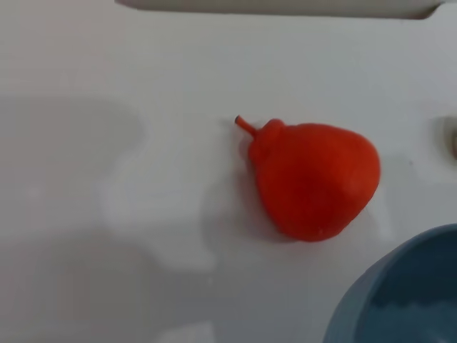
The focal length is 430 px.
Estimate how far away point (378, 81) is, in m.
0.40
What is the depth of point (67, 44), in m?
0.29
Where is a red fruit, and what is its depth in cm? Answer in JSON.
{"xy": [318, 171], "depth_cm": 26.8}
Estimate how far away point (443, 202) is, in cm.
37.8
